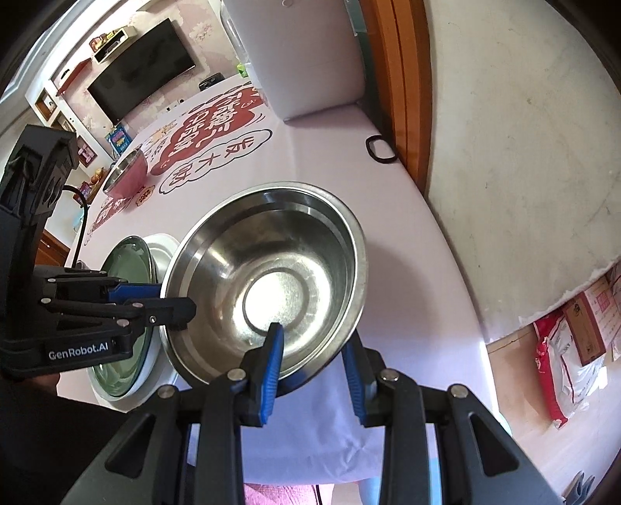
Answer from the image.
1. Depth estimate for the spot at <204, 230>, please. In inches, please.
6.9
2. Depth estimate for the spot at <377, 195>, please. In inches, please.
8.1
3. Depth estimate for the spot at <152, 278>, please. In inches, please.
6.7
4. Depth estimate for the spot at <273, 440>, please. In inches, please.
5.2
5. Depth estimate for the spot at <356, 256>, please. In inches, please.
4.7
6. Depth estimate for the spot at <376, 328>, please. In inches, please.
6.0
